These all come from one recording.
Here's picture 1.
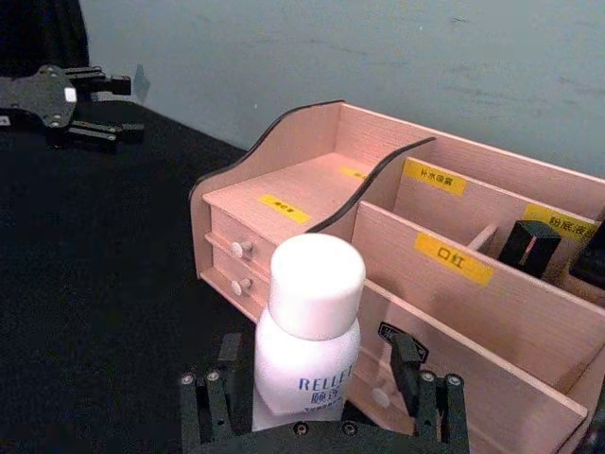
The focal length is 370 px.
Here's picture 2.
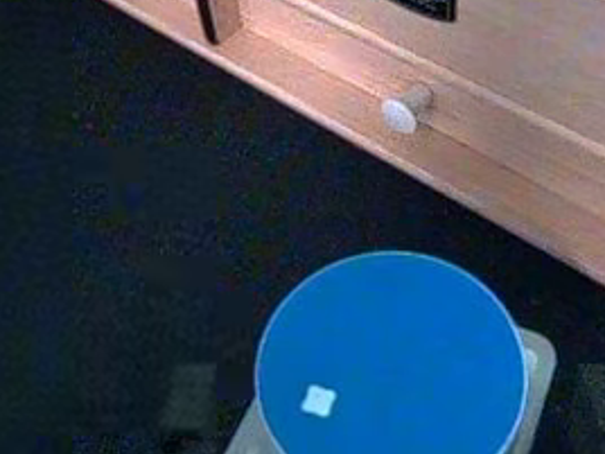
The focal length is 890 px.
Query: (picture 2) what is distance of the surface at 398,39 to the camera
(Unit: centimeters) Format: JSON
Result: {"value_cm": 24.2}
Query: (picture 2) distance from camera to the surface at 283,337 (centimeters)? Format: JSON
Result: {"value_cm": 17.4}
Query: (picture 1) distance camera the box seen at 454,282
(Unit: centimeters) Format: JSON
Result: {"value_cm": 23.7}
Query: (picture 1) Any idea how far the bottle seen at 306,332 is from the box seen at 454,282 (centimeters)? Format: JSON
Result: {"value_cm": 14.1}
